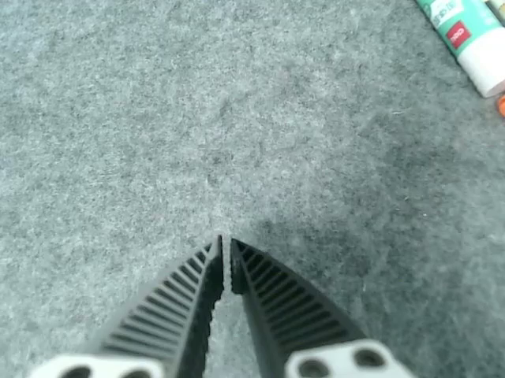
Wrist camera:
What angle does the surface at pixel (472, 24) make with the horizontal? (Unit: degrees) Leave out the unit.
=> 22
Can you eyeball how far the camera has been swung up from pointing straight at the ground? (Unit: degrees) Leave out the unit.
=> 16
